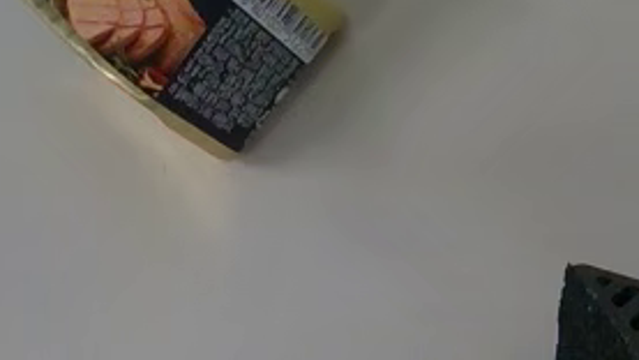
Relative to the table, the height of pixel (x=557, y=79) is 0 cm.
